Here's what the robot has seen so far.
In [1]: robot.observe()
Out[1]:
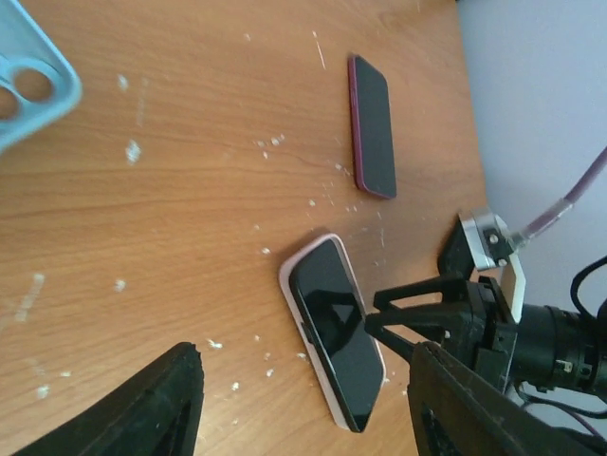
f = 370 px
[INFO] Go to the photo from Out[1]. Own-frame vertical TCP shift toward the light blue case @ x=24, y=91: up
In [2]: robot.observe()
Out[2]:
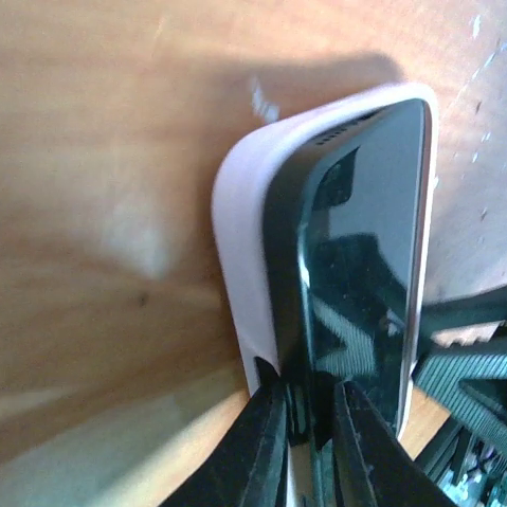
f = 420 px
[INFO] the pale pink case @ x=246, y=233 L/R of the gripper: left
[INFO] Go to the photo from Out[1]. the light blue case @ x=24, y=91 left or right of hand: left
